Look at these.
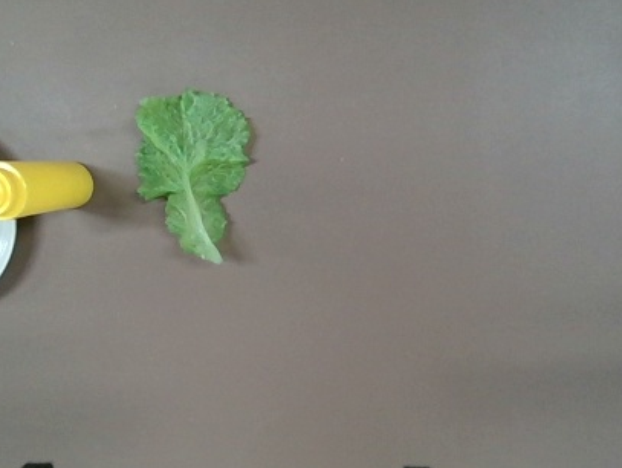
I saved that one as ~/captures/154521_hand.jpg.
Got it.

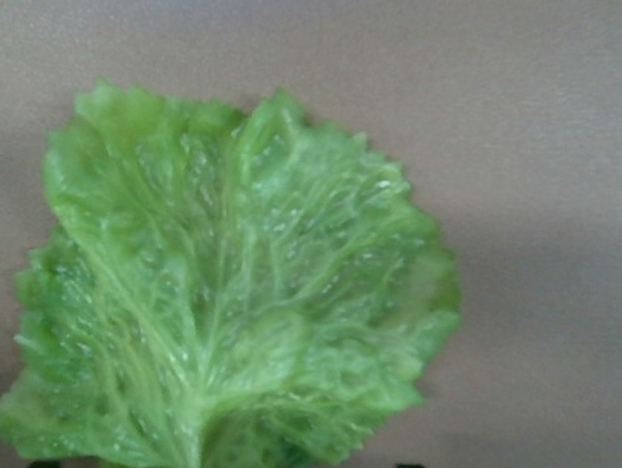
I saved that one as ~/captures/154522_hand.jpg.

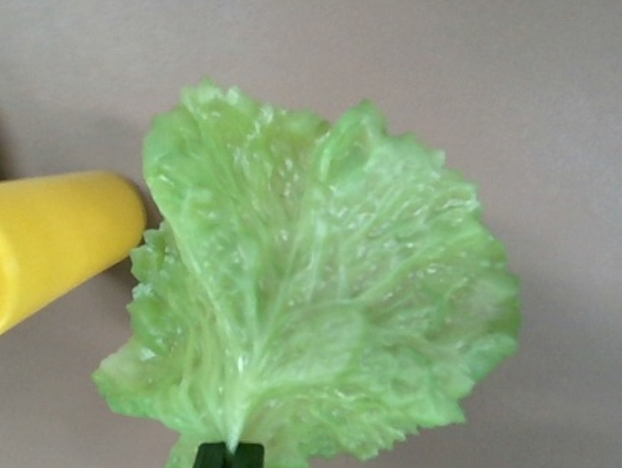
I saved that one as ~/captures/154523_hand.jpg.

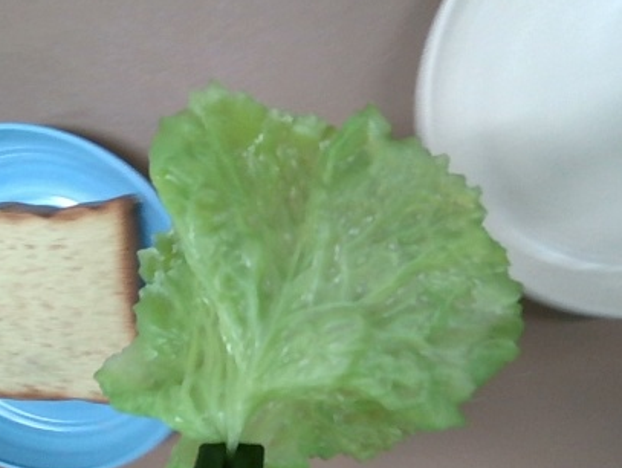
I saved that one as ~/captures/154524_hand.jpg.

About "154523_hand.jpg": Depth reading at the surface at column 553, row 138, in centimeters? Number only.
28.8
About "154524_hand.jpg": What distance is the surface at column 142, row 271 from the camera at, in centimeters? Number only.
18.5
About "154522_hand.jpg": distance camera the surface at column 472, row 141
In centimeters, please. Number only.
16.5
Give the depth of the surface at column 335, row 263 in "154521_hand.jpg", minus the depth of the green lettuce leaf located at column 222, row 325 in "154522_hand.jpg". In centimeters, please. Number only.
44.6
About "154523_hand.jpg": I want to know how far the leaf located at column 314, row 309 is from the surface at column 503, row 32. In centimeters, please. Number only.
18.7
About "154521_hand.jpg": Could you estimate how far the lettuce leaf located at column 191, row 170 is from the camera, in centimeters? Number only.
57.1
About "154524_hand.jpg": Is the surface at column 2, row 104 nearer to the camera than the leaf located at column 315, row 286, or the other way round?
leaf located at column 315, row 286
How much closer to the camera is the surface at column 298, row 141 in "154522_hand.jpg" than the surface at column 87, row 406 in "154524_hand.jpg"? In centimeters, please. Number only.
17.8
